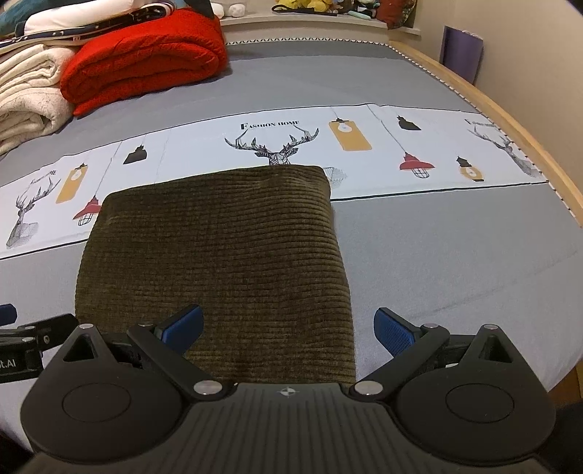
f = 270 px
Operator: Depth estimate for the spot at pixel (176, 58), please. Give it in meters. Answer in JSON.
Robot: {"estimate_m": 0.69}
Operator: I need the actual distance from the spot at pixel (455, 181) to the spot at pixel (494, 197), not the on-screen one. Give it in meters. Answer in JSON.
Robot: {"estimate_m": 0.11}
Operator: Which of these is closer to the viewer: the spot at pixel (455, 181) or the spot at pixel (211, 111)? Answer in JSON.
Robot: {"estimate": "spot at pixel (455, 181)"}
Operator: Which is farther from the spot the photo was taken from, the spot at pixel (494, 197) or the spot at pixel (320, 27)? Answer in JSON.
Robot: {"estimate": "spot at pixel (320, 27)"}
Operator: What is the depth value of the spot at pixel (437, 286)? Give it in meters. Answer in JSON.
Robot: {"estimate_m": 0.35}
